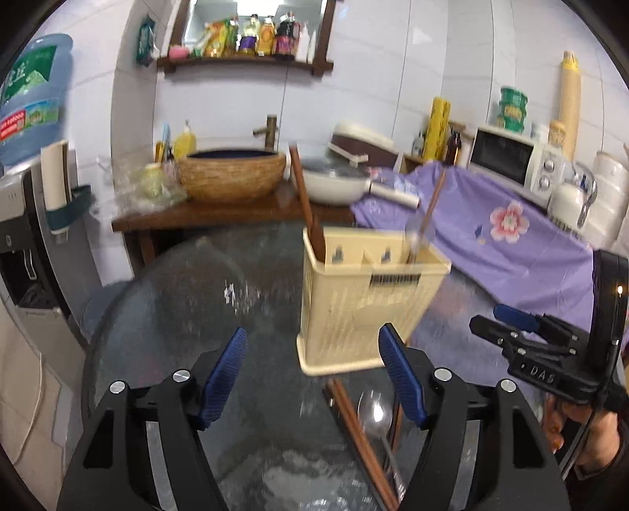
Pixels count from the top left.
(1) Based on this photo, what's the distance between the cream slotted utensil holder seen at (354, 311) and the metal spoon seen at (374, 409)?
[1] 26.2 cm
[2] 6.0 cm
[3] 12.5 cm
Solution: 3
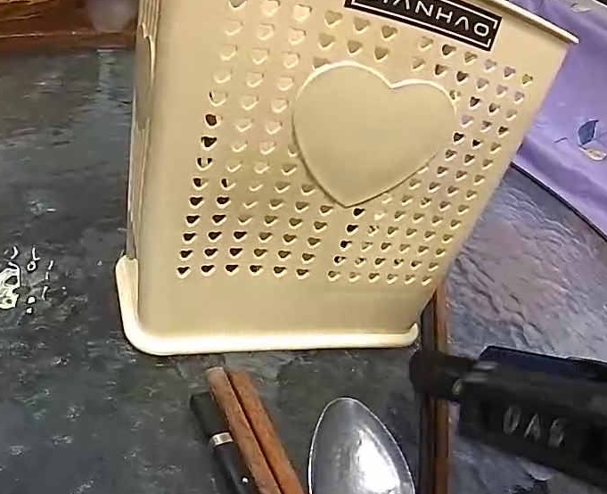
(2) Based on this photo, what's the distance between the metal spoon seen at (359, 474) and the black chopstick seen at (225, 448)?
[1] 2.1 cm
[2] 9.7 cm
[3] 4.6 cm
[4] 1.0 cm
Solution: 3
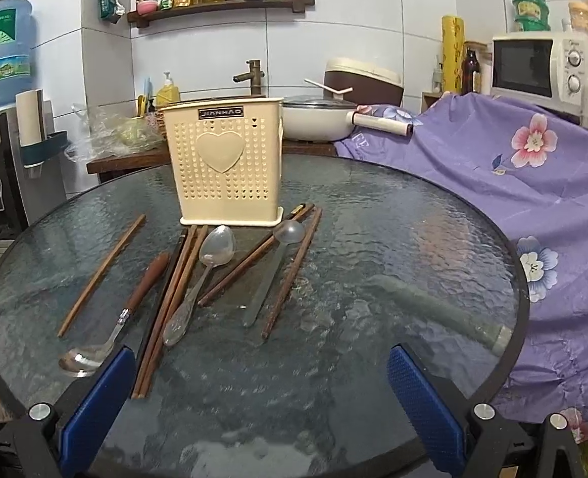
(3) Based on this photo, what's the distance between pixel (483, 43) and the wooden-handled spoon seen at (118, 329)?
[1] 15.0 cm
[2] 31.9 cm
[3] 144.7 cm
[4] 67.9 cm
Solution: 3
